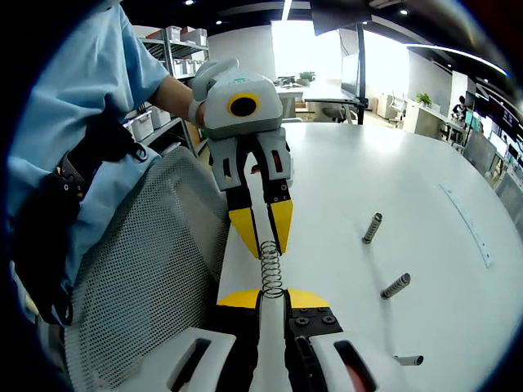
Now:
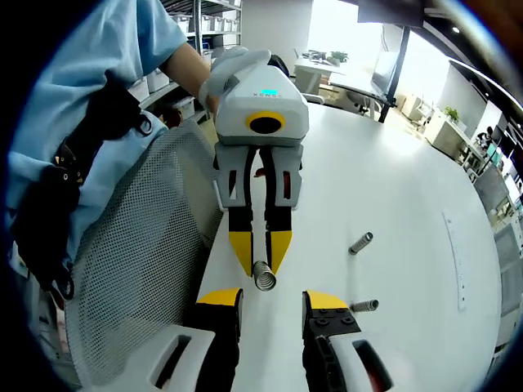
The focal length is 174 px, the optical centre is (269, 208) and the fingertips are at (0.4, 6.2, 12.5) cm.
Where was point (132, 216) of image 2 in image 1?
[135, 241]
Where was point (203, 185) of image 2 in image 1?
[205, 214]
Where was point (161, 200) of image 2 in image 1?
[163, 227]
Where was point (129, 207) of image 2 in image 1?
[131, 231]
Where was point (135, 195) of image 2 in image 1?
[136, 220]
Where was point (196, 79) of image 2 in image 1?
[184, 103]
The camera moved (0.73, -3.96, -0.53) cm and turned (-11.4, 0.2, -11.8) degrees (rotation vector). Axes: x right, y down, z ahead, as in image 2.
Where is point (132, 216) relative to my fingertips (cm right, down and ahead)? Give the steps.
Match in image 1: (135, 241)
Lens distortion: large, but it mostly cancels out here
Corrected for the turn = (135, 241) rotated by (11.4, -0.2, 11.8) degrees = (134, 178)
Disparity in y = 178 - 216 = -38 px
Pixels from centre = 178 - 208 = -30 px
Depth = (focal length * move down - pixels from centre * move ahead) / disparity = (174 * (-3.96) - (-30) * (-0.53)) / (-38) = (-689.04 - 15.9) / (-38) = -704.94 / (-38) = 18.6 cm
Right of the camera: about -19.0 cm
Down from the camera: about 1.2 cm
Offset = (right, down, depth) - fingertips = (-19.0, 1.2, 18.6) - (0.4, 6.2, 12.5) = (-19.4, -5.0, 6.1) cm
Between the fingers? no
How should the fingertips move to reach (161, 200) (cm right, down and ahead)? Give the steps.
Match in image 1: (163, 227)
Lens distortion: large, but it mostly cancels out here
Corrected for the turn = (163, 227) rotated by (11.4, -0.2, 11.8) degrees = (163, 170)
Disparity in y = 170 - 200 = -30 px
Pixels from centre = 170 - 208 = -38 px
Depth = (focal length * move down - pixels from centre * move ahead) / disparity = (174 * (-3.96) - (-38) * (-0.53)) / (-30) = (-689.04 - 20.14) / (-30) = -709.18 / (-30) = 23.6 cm
Right of the camera: about -17.1 cm
Down from the camera: about -1.2 cm
Offset = (right, down, depth) - fingertips = (-17.1, -1.2, 23.6) - (0.4, 6.2, 12.5) = (-17.5, -7.4, 11.1) cm
Between the fingers? no
